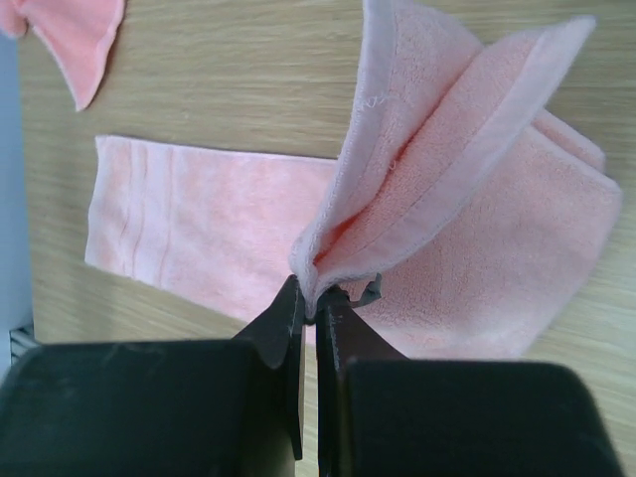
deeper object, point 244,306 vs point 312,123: point 244,306
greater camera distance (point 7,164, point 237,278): point 7,164
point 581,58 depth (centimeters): 26
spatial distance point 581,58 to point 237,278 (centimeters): 35
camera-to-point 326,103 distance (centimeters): 35
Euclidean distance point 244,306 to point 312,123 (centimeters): 21
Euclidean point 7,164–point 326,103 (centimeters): 53
